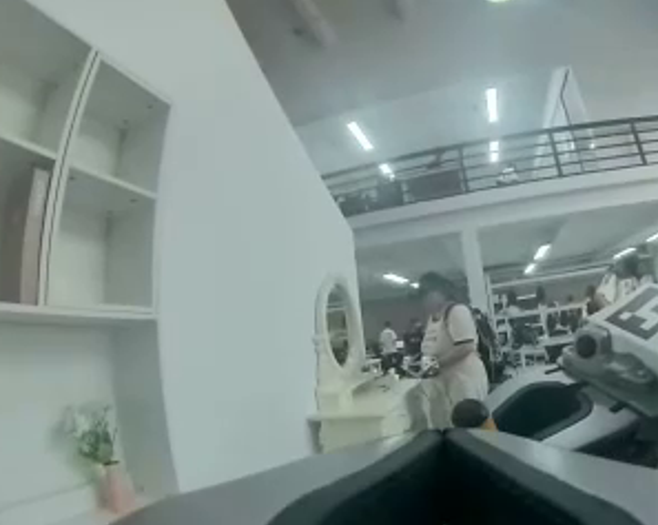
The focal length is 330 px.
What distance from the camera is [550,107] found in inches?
181.77

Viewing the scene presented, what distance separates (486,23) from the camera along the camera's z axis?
431.3 cm

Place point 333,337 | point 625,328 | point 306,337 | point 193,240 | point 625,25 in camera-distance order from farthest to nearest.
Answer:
1. point 625,25
2. point 333,337
3. point 306,337
4. point 193,240
5. point 625,328

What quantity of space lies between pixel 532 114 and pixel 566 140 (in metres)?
0.93

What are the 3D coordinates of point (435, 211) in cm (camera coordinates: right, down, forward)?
(161.2, -80.6, 494.4)

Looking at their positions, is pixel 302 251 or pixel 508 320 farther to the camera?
pixel 508 320

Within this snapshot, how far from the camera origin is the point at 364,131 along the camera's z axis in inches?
230.98

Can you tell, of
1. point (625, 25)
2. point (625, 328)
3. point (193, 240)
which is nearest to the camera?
point (625, 328)

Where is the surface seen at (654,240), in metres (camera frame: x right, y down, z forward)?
(5.853, -0.453, 4.214)

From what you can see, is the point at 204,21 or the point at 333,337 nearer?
the point at 204,21

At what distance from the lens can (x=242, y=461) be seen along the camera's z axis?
4.373 feet

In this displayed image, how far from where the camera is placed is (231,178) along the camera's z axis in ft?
5.61

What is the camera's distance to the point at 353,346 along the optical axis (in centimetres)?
279.4

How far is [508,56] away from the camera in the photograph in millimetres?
4489

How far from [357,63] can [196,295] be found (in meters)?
5.49

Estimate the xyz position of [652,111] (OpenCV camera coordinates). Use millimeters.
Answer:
(5100, -2638, 3527)

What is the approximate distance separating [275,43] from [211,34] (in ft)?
15.80

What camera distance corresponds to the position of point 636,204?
3465 mm

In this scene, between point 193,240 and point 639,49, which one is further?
point 639,49

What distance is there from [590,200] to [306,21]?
547.7 centimetres

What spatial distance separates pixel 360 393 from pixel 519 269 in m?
4.14

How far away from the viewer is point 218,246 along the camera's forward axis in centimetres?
152.8

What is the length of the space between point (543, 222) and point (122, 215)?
200.91 inches
